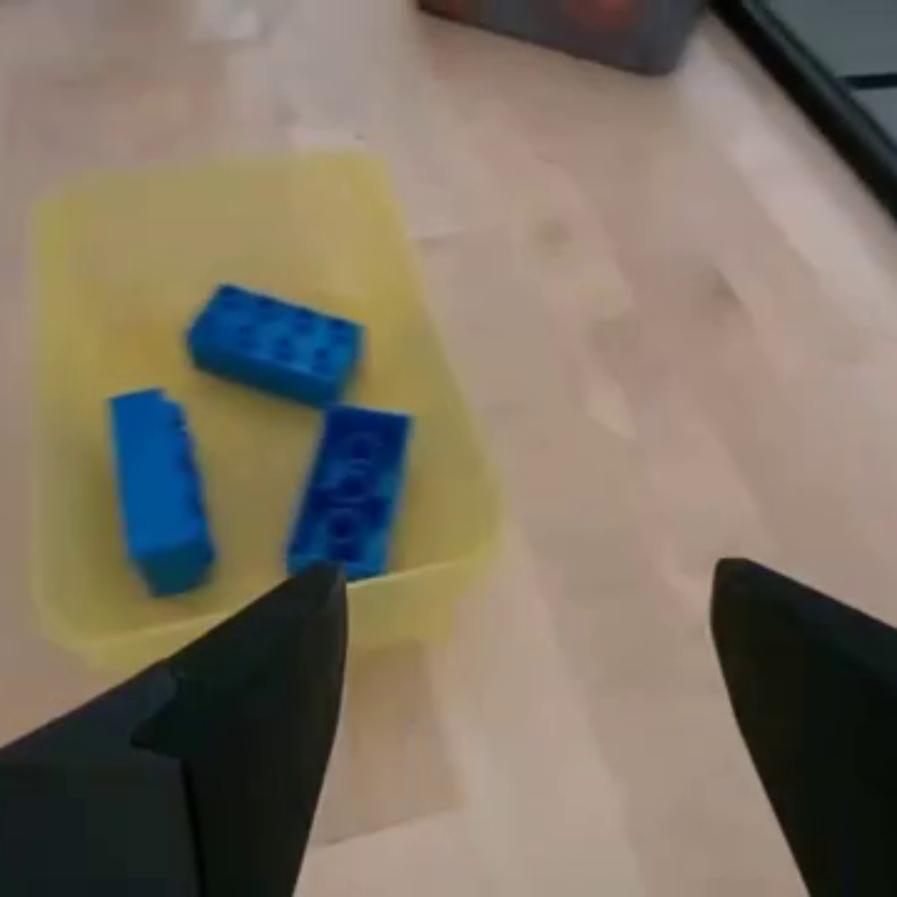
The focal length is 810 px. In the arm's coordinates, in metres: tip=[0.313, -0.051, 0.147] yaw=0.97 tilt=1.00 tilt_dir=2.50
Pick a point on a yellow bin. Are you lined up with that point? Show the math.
Yellow bin: at (88, 225)
Where the gripper would land, going straight down: (450, 836)
Error right in the image ~ -0.138 m
Error up in the image ~ 0.191 m
Image right, in the arm's axes = (cos(yaw), sin(yaw)) = (cos(0.97), sin(0.97)) = (0.565, 0.825)
Image up, in the arm's axes = (-sin(yaw), cos(yaw)) = (-0.825, 0.565)
Move = error right * image right + error up * image up = -0.138 * (0.565, 0.825) + 0.191 * (-0.825, 0.565) = (-0.236, -0.006) m
New position = tip + move = (0.313, -0.051) + (-0.236, -0.006) = (0.077, -0.057) m
Distance to move = sqrt((-0.236)**2 + (-0.006)**2) = 0.236 m
Lined up (within 0.02 m)? 0.236 >= 0.02, so no
